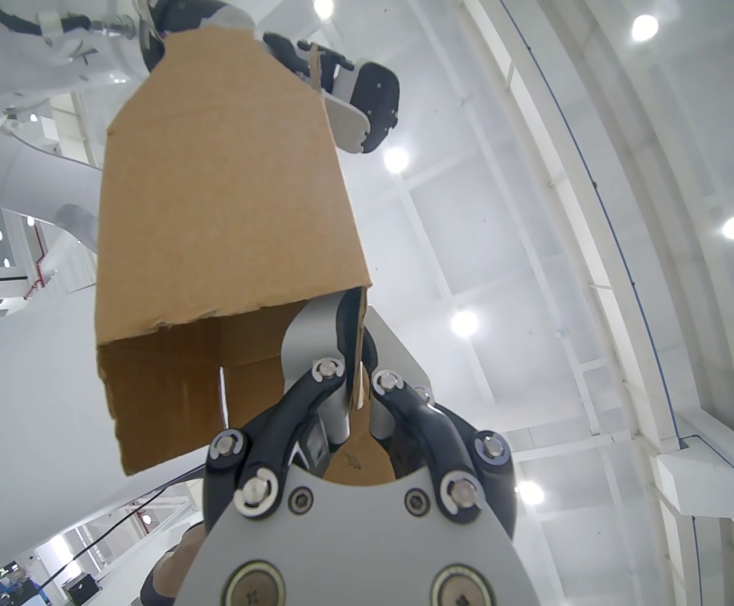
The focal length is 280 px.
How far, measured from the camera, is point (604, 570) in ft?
13.310

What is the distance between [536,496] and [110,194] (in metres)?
6.272

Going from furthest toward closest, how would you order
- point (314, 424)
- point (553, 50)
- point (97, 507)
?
1. point (553, 50)
2. point (97, 507)
3. point (314, 424)

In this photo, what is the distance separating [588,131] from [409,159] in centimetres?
260.7

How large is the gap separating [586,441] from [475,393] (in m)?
1.859

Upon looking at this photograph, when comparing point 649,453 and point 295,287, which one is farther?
point 649,453

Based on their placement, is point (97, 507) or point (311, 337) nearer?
point (311, 337)

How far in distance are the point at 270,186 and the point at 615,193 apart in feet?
17.516

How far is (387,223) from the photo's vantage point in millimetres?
4965

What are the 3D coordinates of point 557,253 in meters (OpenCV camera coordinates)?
(3.166, -0.901, 4.237)

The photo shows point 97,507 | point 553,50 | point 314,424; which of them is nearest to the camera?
point 314,424

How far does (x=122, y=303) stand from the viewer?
0.089m

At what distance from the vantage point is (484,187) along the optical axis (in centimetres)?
443.9

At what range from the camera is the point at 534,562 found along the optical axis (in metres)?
4.349

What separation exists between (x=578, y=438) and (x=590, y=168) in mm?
4213

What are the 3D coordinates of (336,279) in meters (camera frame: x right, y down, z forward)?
(-0.007, -0.011, 0.096)

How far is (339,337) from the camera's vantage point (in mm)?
102

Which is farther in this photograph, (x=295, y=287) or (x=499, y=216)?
(x=499, y=216)

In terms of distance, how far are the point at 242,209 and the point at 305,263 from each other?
0.111 ft

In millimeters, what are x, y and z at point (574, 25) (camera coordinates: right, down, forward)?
(3052, -3992, 3352)

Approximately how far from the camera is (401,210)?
487.0cm

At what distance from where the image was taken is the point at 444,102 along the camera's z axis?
440.5 cm

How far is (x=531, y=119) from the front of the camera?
154.43 inches
